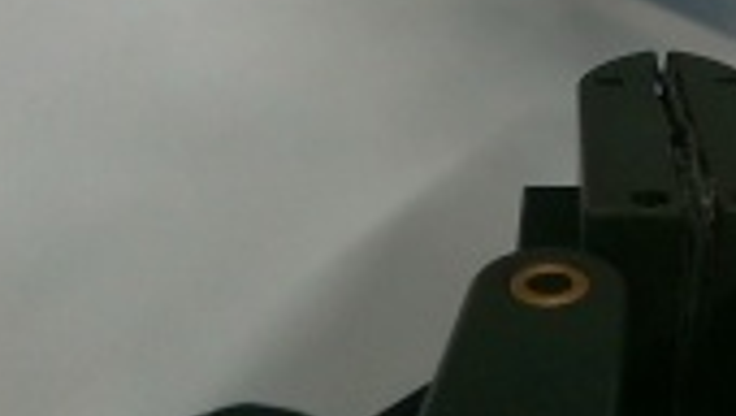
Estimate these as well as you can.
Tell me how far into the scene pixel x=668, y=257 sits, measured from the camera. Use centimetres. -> 7.2 cm.
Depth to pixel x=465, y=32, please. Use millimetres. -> 146 mm.
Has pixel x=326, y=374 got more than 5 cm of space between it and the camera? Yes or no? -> Yes.
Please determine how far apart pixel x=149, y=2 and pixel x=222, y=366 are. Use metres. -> 0.058 m.
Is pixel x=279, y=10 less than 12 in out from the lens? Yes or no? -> Yes.
